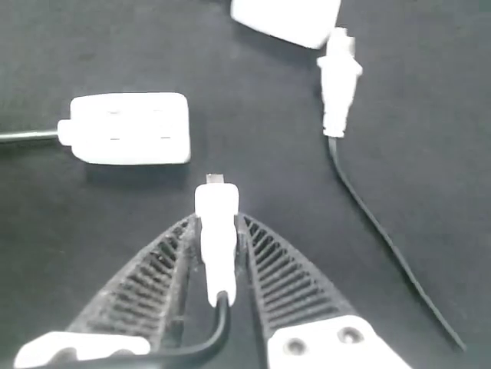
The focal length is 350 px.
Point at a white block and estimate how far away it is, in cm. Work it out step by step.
Pixel: (288, 19)
Edge pixels: (244, 24), (335, 24)
Apparent span = 335 − 244 = 91 px
Physical span ≈ 4.8 cm
Distance from the camera = focal length × physical span ÷ apparent span = 350 × 4.8 ÷ 91 = 18.5 cm
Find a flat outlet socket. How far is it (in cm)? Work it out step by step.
Pixel: (126, 128)
Edge pixels: (57, 131), (189, 127)
Apparent span = √((189 − 57)² + (131 − 127)²) = 132 px
Physical span ≈ 5.9 cm
Distance from the camera = focal length × physical span ÷ apparent span = 350 × 5.9 ÷ 132 = 15.6 cm
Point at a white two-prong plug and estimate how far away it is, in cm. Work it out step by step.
Pixel: (216, 230)
Edge pixels: (200, 240), (236, 240)
Apparent span = 236 − 200 = 36 px
Physical span ≈ 1.3 cm
Distance from the camera = focal length × physical span ÷ apparent span = 350 × 1.3 ÷ 36 = 12.6 cm
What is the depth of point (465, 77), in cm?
20.4
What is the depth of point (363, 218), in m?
0.187
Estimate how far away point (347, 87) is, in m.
0.175
